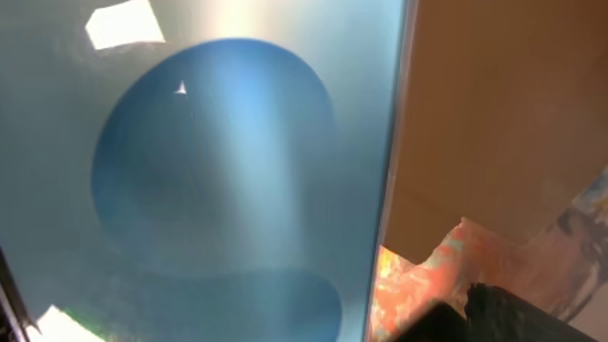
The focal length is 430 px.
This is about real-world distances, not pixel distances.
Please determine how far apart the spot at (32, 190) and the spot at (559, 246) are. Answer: distance from the spot at (32, 190) to the spot at (559, 246) is roughly 3.158 m
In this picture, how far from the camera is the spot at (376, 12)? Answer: The camera is separated from the spot at (376, 12) by 0.076 m.
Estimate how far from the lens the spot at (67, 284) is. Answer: Seen from the camera, the spot at (67, 284) lies at a depth of 0.073 m.
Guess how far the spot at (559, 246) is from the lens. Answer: Along the camera's viewing axis, the spot at (559, 246) is 2.754 m out.
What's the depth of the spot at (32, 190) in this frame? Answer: The distance from the camera to the spot at (32, 190) comes out to 0.064 m.
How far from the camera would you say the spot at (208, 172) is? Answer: The estimated depth of the spot at (208, 172) from the camera is 0.075 m.
